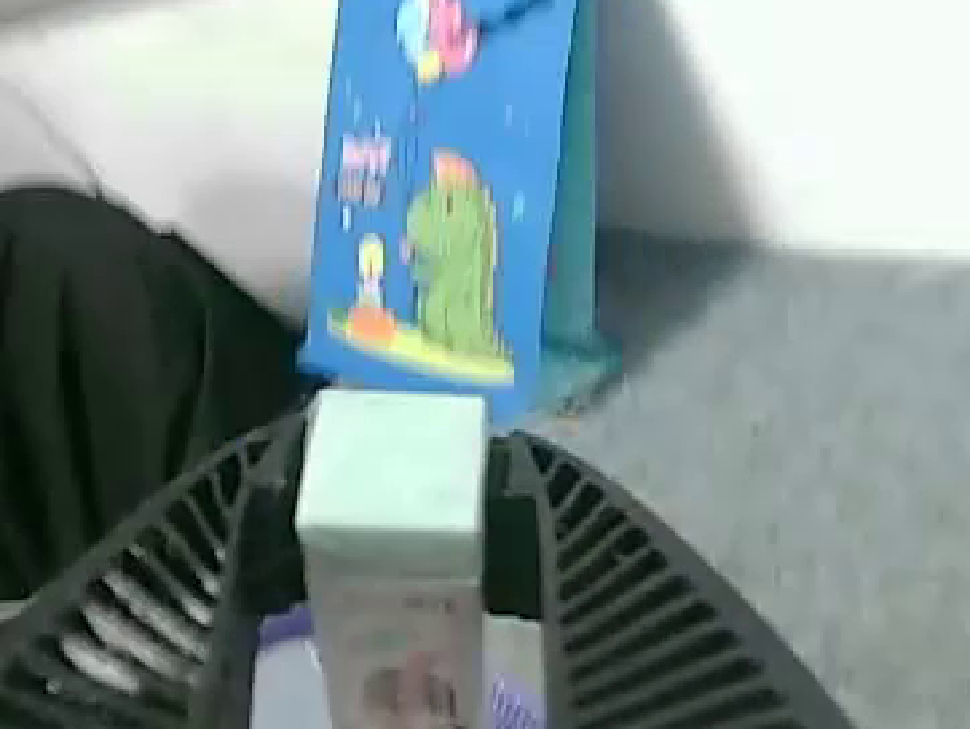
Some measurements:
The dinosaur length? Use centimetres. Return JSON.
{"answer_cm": 10.2}
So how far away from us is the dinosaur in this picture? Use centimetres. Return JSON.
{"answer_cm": 62.2}
